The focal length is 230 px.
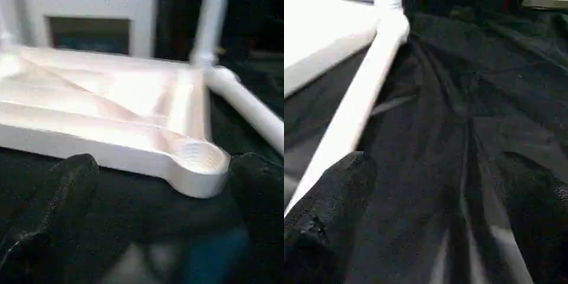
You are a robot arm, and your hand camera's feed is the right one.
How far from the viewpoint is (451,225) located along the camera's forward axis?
0.166 m

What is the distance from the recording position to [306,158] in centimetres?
20.2

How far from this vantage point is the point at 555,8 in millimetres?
511

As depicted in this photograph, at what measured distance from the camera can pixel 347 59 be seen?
1.094 feet
